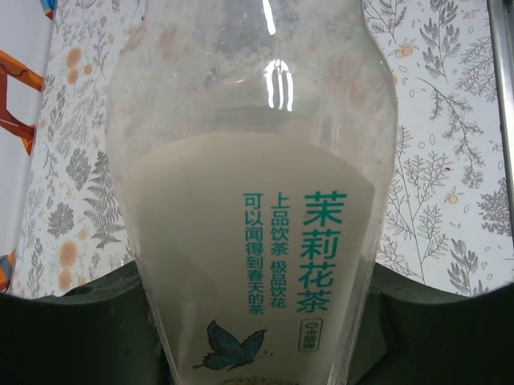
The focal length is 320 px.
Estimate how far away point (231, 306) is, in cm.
6.9
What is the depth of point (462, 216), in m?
0.300
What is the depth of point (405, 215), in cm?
31.9
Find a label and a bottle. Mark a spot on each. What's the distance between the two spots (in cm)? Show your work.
Label: at (249, 220), depth ≈ 5.8 cm
Bottle: at (277, 172), depth ≈ 5.4 cm
Difference across the image ≈ 1.0 cm
Depth difference = 5.8 - 5.4 = 0.4 cm
Straight-line distance = √(difference across the image² + depth difference²) = √(1.0² + 0.4²) = 1.1 cm
